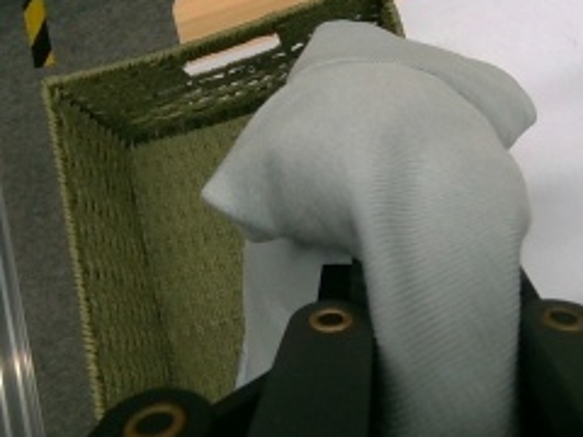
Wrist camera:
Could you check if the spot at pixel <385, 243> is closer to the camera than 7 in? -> Yes.
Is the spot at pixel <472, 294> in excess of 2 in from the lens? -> Yes.
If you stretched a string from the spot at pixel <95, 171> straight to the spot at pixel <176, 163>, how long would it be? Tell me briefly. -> roughly 3.1 in
